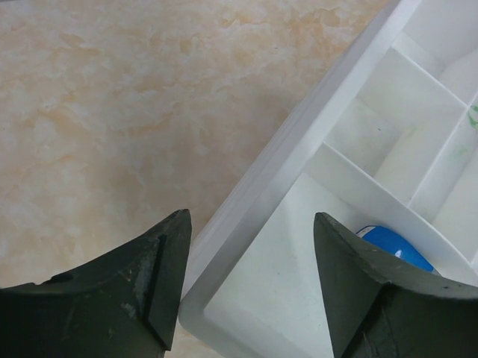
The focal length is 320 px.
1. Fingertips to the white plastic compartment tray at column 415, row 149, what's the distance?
~115mm
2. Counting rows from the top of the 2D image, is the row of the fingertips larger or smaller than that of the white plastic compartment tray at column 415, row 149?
larger
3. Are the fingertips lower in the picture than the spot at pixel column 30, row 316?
no
